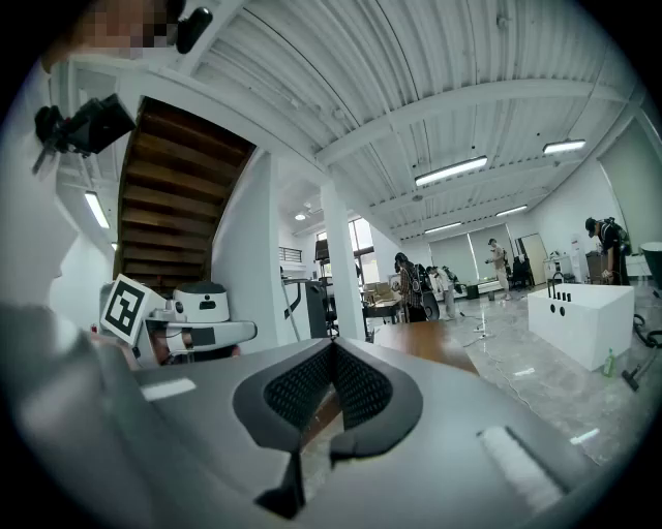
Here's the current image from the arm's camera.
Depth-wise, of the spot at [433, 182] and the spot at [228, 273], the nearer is the spot at [228, 273].
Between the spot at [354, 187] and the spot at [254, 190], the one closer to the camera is the spot at [254, 190].
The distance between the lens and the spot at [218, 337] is 0.14 m.
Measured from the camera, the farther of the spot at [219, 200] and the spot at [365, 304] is the spot at [365, 304].
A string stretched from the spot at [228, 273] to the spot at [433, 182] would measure 3.78 m.
